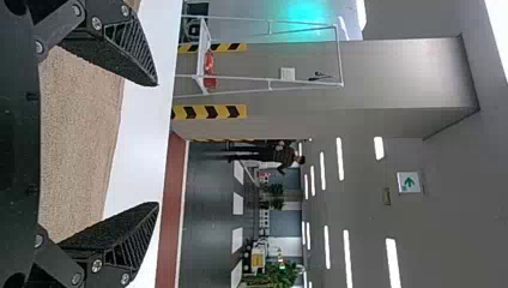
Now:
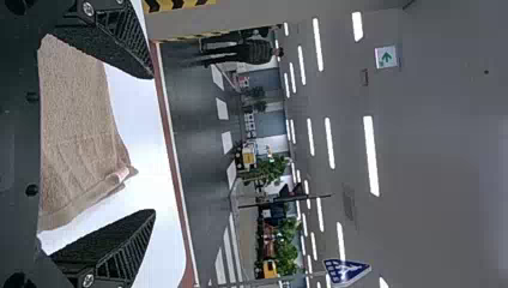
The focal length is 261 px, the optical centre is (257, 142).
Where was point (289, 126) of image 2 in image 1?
[305, 229]
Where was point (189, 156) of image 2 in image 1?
[195, 251]
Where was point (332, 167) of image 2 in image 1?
[349, 286]
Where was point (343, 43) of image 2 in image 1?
[364, 159]
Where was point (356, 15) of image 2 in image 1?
[378, 138]
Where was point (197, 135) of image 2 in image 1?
[206, 230]
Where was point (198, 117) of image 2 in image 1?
[212, 210]
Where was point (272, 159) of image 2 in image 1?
[283, 265]
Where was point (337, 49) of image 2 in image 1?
[358, 163]
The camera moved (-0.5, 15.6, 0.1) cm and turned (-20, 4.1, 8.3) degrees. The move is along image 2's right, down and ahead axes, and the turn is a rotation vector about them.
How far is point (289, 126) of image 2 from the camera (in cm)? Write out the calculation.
In image 1: (305, 229)
Lens distortion: small
Corrected for the turn = (305, 229) rotated by (20, -4.1, -8.3) degrees = (289, 129)
Disparity in y = 129 - 126 = 3 px, too small to triangulate
Estimated depth: about 935.9 cm
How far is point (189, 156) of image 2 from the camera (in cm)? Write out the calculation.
In image 1: (195, 251)
Lens distortion: small
Corrected for the turn = (195, 251) rotated by (20, -4.1, -8.3) degrees = (190, 164)
Disparity in y = 164 - 156 = 8 px, too small to triangulate
Estimated depth: about 367.0 cm
